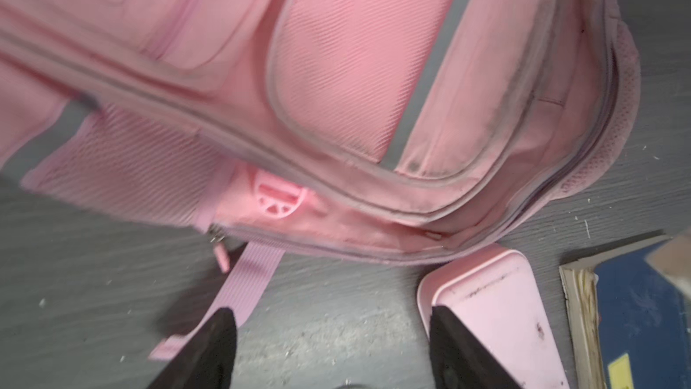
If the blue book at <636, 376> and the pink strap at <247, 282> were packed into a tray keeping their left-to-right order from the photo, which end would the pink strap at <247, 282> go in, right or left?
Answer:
Left.
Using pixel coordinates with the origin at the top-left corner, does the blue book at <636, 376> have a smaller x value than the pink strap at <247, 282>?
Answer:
No.
